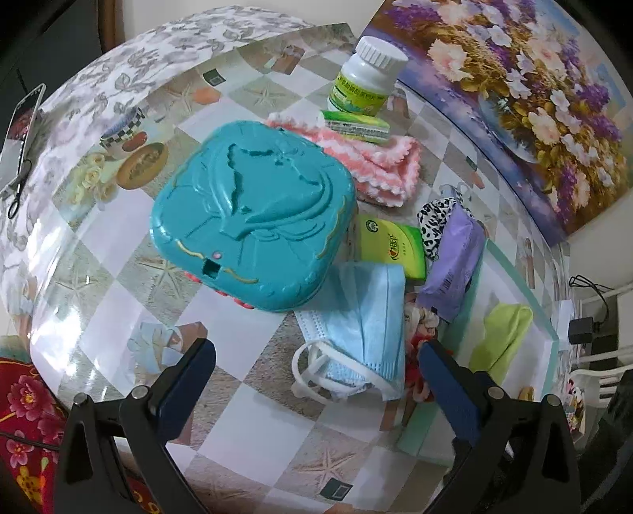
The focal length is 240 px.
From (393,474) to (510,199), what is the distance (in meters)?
0.454

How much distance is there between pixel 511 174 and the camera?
1.069ft

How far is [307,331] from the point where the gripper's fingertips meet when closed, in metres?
0.026

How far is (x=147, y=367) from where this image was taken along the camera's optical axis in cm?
13.2

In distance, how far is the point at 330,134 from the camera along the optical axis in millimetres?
173

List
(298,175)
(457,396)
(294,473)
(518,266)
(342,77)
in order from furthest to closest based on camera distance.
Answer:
1. (518,266)
2. (342,77)
3. (294,473)
4. (298,175)
5. (457,396)

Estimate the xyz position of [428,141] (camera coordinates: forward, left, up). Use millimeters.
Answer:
(277, -157, 182)

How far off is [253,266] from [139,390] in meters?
0.065

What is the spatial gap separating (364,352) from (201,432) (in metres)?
0.128

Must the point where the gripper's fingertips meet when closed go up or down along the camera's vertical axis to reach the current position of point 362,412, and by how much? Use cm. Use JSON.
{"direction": "down", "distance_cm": 7.8}

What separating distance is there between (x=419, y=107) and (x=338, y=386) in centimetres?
40.6

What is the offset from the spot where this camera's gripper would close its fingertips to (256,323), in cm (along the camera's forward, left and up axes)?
(3.4, 4.1, -0.2)

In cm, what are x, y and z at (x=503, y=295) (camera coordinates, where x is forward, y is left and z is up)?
(24.6, -24.5, -3.0)

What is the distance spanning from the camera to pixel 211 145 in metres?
0.090

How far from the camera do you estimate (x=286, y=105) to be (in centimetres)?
22.1

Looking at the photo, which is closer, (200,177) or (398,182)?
(200,177)

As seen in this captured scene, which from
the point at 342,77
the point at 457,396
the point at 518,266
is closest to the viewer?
the point at 457,396

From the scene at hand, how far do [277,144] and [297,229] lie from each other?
44 millimetres

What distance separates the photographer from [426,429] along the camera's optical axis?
0.149 metres

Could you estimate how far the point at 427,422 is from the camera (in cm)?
15.5

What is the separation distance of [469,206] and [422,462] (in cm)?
31.0

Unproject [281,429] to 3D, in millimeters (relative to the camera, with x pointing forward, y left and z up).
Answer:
(148, 25, -114)

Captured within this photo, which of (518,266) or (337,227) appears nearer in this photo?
(337,227)

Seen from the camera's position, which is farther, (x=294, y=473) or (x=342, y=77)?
(x=342, y=77)

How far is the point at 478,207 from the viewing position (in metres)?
0.275

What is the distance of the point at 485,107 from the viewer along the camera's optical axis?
0.269 m

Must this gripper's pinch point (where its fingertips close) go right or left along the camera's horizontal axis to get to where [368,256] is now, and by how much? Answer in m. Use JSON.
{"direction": "right", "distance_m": 0.039}
